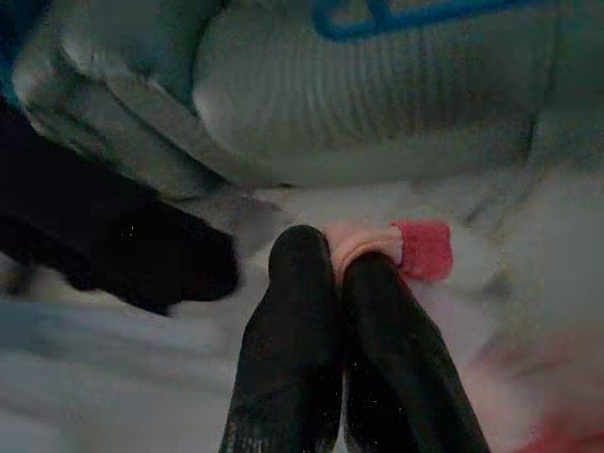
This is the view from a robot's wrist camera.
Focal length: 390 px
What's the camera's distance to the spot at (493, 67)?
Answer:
18.1 inches
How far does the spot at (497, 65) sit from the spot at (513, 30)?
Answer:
1.5 inches
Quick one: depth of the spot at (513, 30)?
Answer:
17.1 inches
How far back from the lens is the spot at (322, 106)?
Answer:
22.3 inches
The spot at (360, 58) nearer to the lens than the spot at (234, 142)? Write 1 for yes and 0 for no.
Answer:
1
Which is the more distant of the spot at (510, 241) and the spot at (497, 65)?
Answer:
The spot at (510, 241)
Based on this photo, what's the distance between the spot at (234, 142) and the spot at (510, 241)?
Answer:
22.3 inches
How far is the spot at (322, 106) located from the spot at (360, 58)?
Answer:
3.3 inches
